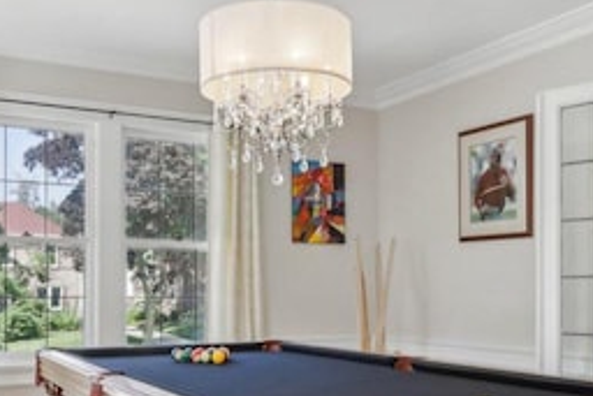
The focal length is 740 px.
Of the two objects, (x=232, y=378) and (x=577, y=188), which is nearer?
(x=232, y=378)

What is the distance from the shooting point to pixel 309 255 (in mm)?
5566

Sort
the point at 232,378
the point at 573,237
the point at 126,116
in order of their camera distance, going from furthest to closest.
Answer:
the point at 126,116 > the point at 573,237 > the point at 232,378

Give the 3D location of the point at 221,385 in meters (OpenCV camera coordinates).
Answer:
(-0.25, 0.63, 2.39)

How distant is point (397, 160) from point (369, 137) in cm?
33

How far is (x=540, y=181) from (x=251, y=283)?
2.02 m

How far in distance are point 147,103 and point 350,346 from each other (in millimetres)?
2348

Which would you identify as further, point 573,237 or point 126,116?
point 126,116

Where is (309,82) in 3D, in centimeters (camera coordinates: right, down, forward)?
(5, -41, 279)

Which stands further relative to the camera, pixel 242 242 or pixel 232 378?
pixel 242 242

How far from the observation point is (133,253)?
16.3ft

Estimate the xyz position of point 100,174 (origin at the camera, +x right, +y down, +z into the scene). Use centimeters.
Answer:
(-128, -13, 487)

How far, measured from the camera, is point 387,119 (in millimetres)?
5925

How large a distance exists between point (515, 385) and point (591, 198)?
2.04 meters

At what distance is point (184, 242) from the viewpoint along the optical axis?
5.17 m

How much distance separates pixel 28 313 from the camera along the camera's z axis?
15.2ft

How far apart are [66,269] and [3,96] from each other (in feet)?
3.70

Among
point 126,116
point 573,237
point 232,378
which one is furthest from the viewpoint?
point 126,116

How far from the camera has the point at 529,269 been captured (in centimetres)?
462

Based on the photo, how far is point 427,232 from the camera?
542 cm

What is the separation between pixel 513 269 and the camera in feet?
15.5

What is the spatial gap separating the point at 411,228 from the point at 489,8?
1829mm

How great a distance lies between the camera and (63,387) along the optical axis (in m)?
2.96
